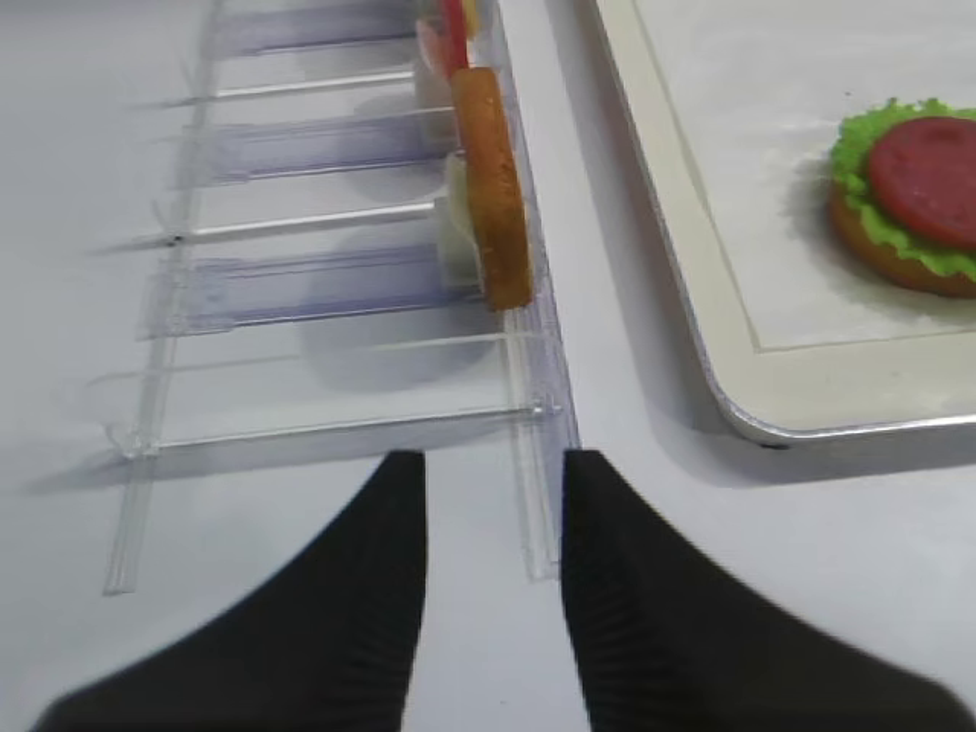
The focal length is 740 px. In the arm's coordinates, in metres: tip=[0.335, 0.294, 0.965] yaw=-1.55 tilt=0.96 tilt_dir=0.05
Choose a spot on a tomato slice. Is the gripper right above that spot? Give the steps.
Tomato slice: pixel (926, 160)
Going straight down, the gripper lands at: (510, 675)
Error right in the image ≈ 0.195 m
Error up in the image ≈ 0.209 m
Image right, in the arm's axes = (cos(yaw), sin(yaw)) = (cos(-1.55), sin(-1.55)) = (0.021, -1.000)
Image up, in the arm's axes = (-sin(yaw), cos(yaw)) = (1.000, 0.021)
Move = error right × image right + error up × image up = 0.195 × (0.021, -1.000) + 0.209 × (1.000, 0.021) = (0.213, -0.191) m
New position = tip + move = (0.335, 0.294) + (0.213, -0.191) = (0.548, 0.103) m
Distance to move = √(0.213² + (-0.191)²) = 0.286 m
Lined up (within 0.02 m)? 0.286 ≥ 0.02, so no
